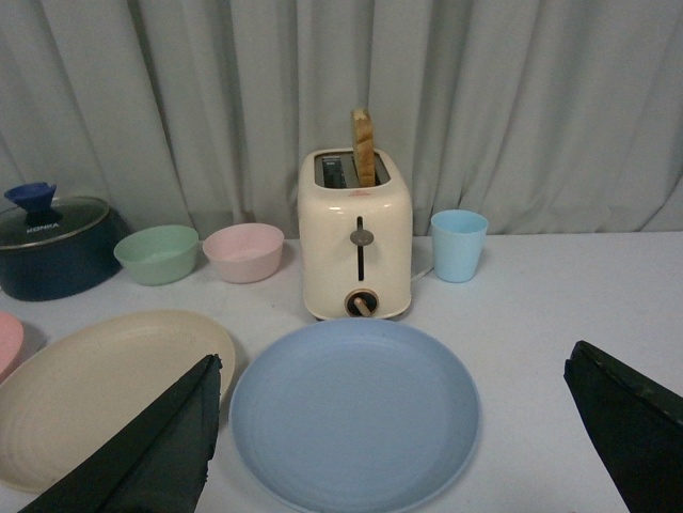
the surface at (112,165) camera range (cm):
63.3
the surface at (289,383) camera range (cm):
43.5
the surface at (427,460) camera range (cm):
35.8
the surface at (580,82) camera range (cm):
56.8
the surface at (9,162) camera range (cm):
63.4
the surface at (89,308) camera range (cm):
57.1
